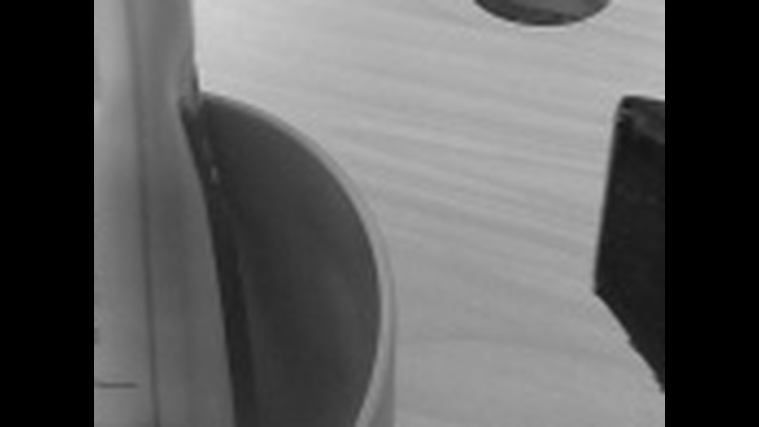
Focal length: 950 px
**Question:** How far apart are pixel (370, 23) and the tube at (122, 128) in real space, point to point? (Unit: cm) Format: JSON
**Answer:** {"estimate_cm": 23.4}

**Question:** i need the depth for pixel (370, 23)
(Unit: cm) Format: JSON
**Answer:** {"estimate_cm": 32.4}

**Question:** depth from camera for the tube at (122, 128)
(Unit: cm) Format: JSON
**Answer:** {"estimate_cm": 9.9}

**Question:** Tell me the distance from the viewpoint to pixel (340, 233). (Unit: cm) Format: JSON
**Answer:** {"estimate_cm": 14.4}

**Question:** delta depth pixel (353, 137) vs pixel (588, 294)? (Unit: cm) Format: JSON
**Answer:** {"estimate_cm": 3.8}

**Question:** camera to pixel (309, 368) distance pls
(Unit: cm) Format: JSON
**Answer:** {"estimate_cm": 17.1}

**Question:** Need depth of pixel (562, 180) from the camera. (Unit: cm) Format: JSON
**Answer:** {"estimate_cm": 27.6}

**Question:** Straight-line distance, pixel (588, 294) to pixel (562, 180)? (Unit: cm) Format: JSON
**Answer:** {"estimate_cm": 3.9}

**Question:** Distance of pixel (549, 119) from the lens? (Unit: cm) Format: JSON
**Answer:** {"estimate_cm": 29.2}

